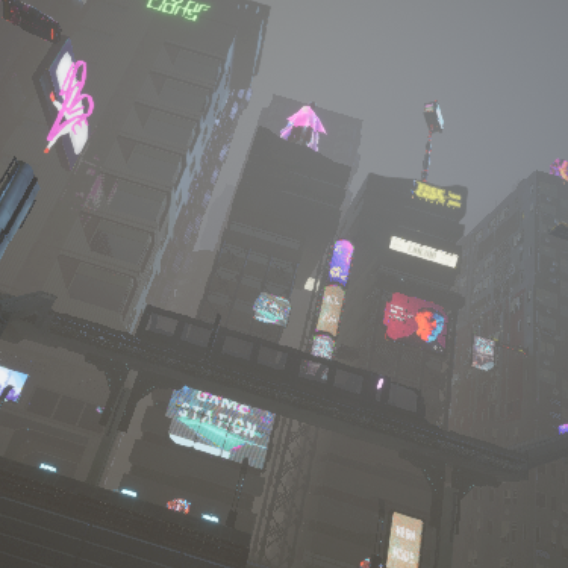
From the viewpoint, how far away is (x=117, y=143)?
59.4 meters

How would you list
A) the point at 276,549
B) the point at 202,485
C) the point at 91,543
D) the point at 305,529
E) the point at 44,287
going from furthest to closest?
the point at 276,549
the point at 44,287
the point at 305,529
the point at 202,485
the point at 91,543

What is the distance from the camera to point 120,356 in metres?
35.7

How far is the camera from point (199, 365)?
116 ft

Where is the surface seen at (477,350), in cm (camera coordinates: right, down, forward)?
(2306, 814, 6146)

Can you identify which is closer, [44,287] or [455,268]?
[44,287]

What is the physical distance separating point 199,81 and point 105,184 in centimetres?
2065

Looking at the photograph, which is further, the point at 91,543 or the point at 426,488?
the point at 426,488

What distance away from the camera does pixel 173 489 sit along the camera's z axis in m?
40.3

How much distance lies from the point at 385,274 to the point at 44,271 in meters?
36.9

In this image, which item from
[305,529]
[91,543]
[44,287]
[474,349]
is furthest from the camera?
[474,349]

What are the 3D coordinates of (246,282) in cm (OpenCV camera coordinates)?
(-426, -14, 5149)

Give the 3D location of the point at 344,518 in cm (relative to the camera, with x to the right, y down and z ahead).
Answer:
(506, 2042, 4239)

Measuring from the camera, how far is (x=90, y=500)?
2996 centimetres

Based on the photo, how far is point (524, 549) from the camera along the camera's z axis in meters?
44.4

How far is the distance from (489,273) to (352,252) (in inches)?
894

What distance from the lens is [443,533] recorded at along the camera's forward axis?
1438 inches

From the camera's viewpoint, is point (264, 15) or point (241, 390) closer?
point (241, 390)

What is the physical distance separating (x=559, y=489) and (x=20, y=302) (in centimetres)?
4864

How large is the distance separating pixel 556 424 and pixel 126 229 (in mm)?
49147

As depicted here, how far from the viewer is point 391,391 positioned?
162ft

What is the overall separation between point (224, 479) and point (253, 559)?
7.23 meters

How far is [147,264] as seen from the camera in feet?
186
